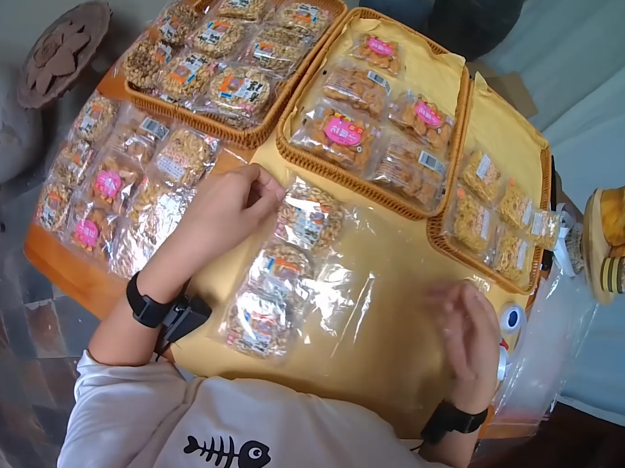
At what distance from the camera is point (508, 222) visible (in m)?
0.381

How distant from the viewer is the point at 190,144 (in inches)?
12.98

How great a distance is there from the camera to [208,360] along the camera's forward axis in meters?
0.323

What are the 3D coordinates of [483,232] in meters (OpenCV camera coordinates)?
(0.242, -0.003, 0.345)

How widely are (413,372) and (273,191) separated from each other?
316 mm

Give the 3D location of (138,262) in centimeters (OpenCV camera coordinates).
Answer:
(-22.2, 3.7, 30.8)

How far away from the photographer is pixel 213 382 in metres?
0.287

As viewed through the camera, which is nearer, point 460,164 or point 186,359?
point 186,359

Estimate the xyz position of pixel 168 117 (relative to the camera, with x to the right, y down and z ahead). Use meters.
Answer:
(-0.207, -0.170, 0.342)

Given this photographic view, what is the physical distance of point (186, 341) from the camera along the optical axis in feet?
1.069

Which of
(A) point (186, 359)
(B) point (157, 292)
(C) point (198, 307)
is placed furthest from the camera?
(A) point (186, 359)

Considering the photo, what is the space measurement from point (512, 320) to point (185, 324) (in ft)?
1.688

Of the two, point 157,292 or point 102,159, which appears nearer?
point 157,292

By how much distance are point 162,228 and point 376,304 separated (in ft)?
0.965

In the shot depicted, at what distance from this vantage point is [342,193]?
38.3 cm

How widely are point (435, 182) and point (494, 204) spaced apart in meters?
0.119

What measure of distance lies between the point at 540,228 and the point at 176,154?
592 millimetres

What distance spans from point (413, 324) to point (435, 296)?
81 mm

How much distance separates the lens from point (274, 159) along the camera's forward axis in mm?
363

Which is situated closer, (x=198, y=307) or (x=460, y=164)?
(x=198, y=307)

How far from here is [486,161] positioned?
1.154 ft

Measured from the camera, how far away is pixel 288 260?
33.8 centimetres

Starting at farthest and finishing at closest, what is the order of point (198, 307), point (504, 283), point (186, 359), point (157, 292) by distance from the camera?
1. point (504, 283)
2. point (186, 359)
3. point (198, 307)
4. point (157, 292)
